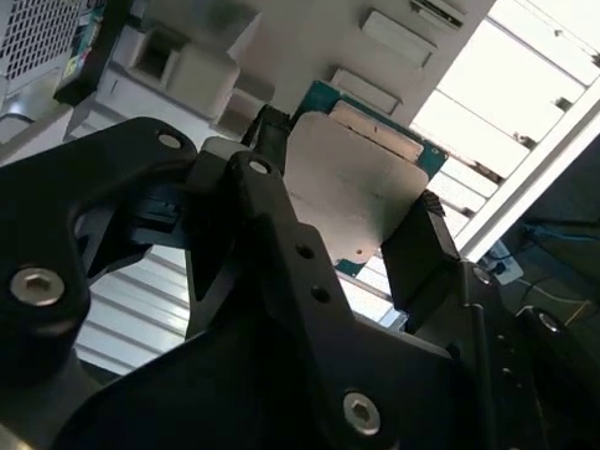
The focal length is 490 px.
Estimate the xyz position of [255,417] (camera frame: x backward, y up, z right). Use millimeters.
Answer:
(-67, -26, -6)

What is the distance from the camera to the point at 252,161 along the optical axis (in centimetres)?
11.5

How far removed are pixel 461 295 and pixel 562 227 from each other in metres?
1.39

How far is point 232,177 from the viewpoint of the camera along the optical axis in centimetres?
10.7

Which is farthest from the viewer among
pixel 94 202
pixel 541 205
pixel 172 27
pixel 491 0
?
pixel 541 205

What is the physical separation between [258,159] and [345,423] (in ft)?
0.23

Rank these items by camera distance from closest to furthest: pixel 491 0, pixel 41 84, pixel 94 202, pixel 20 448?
pixel 20 448 < pixel 94 202 < pixel 41 84 < pixel 491 0

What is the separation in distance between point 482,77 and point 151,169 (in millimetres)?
339

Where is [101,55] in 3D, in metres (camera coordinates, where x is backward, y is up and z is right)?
(-0.359, 0.126, -0.147)

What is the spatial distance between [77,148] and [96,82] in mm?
316

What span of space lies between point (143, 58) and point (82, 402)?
1.061ft

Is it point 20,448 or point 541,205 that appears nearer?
point 20,448

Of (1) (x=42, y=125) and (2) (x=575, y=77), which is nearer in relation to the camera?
(1) (x=42, y=125)

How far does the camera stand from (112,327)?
53.5 cm

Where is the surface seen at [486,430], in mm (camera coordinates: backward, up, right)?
(-74, -31, 28)

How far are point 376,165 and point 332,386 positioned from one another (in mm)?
86

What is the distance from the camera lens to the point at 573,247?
1370 mm

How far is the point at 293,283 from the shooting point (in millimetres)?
80

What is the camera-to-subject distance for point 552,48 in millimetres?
357

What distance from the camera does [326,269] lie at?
3.45 inches

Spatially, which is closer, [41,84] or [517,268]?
[41,84]

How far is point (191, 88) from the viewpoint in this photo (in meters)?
0.24

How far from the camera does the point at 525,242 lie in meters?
1.38
